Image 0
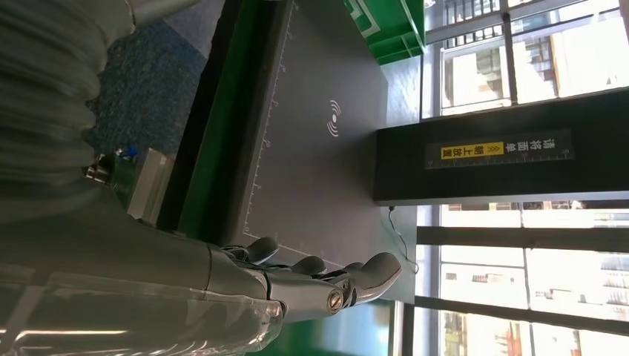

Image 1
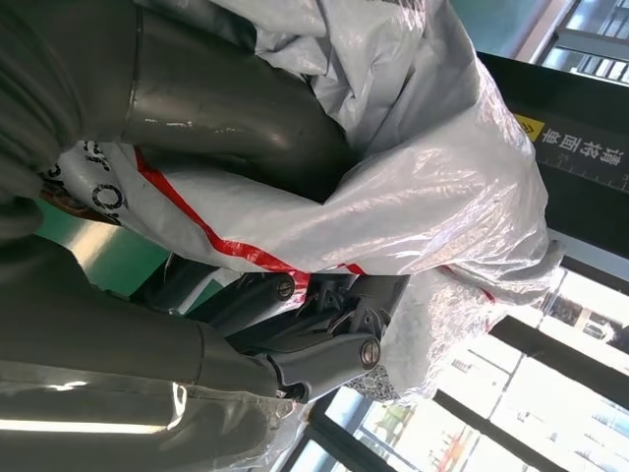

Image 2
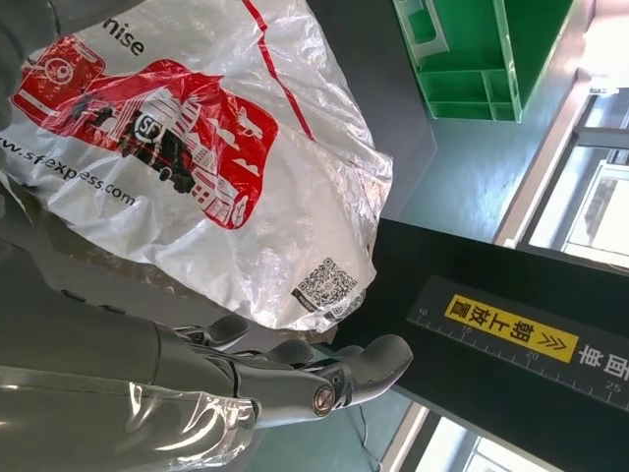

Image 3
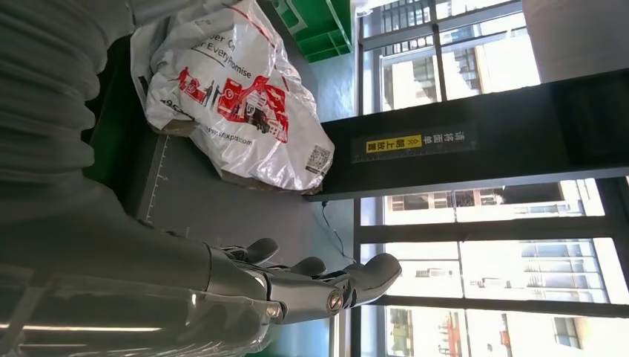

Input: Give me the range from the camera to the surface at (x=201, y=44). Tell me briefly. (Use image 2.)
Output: The surface at (x=201, y=44) sits 173 mm from the camera.
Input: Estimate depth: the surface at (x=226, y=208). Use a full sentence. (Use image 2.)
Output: Seen from the camera, the surface at (x=226, y=208) lies at a depth of 223 mm.
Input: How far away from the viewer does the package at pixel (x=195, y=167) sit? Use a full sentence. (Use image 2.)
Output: In camera coordinates, the package at pixel (x=195, y=167) has a depth of 204 mm.
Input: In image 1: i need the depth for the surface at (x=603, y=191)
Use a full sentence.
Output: The distance from the camera to the surface at (x=603, y=191) is 304 mm.
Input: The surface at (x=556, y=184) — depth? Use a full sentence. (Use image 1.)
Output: As far as I can tell, the surface at (x=556, y=184) is 319 mm from the camera.
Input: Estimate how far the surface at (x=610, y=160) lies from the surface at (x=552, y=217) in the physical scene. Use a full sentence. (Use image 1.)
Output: The vector from the surface at (x=552, y=217) to the surface at (x=610, y=160) has a length of 64 mm.
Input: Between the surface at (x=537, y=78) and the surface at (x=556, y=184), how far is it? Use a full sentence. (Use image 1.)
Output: The surface at (x=537, y=78) lies at a distance from the surface at (x=556, y=184) of about 108 mm.
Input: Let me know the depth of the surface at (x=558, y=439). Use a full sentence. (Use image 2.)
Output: Measured from the camera, the surface at (x=558, y=439) is 270 mm away.
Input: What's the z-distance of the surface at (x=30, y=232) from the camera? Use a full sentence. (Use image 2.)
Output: The estimated depth of the surface at (x=30, y=232) from the camera is 212 mm.
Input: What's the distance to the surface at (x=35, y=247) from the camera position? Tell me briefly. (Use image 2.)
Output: The depth of the surface at (x=35, y=247) is 215 mm.
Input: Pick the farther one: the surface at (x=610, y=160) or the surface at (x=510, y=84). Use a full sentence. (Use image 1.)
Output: Of the two, the surface at (x=610, y=160) and the surface at (x=510, y=84), the farther is the surface at (x=510, y=84).
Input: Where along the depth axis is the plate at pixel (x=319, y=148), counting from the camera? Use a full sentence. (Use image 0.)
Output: The estimated depth of the plate at pixel (x=319, y=148) from the camera is 426 mm.
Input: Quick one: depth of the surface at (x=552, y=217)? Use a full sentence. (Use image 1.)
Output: The distance from the camera to the surface at (x=552, y=217) is 310 mm.
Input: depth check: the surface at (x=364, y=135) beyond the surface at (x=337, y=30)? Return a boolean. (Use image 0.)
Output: true
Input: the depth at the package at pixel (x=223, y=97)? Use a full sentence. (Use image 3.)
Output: The distance from the camera to the package at pixel (x=223, y=97) is 289 mm.
